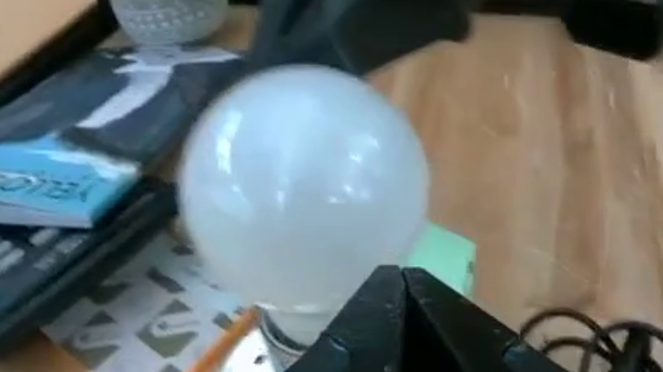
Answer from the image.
Input: What distance separates the book @ (x=16, y=180) from the camera? Measure in centimetres.
Output: 28.8 centimeters
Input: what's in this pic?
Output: A gripper view of a wooden surface cluttered with books, cables, a keyboard-like device and a big round light bulb.
Input: Are the camera and the spot at pixel (x=89, y=177) more than 55 centimeters apart? True or false?
Output: false
Input: For this image, determine the depth of the spot at pixel (x=437, y=301). Measure in centimetres.
Output: 8.6 centimeters
Input: Is the globe @ (x=303, y=186) less than 19 centimeters away from where the picture was taken? True or false?
Output: true
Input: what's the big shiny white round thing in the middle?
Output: It's a globe-shaped light bulb.
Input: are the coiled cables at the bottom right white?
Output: No, they're black.
